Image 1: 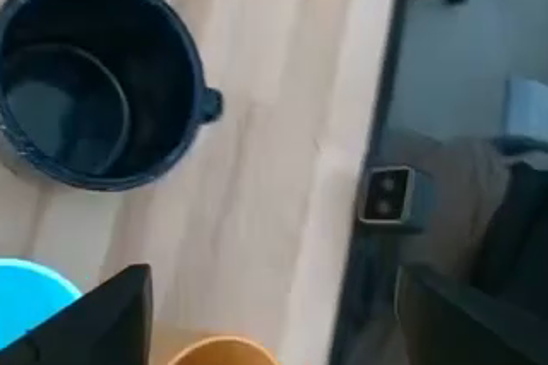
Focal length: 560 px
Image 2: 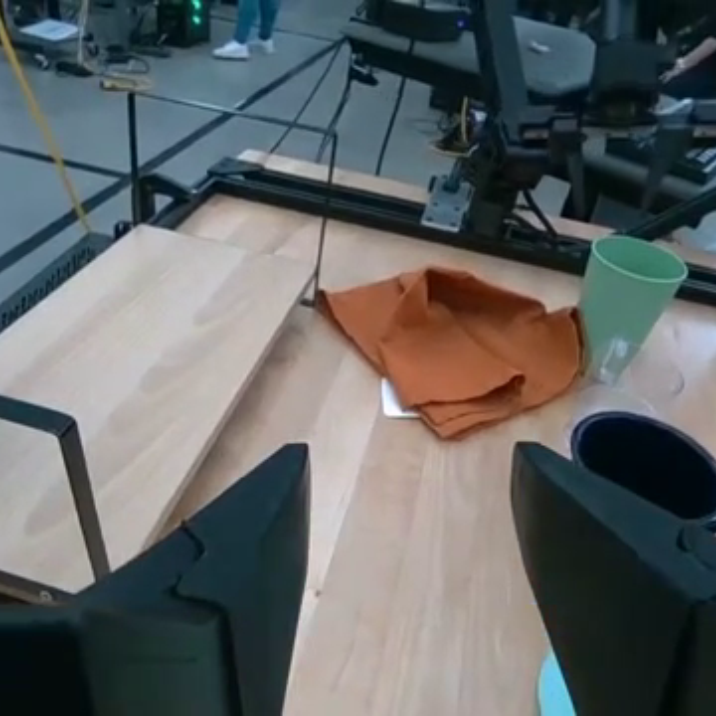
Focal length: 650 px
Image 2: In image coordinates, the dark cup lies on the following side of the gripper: right.
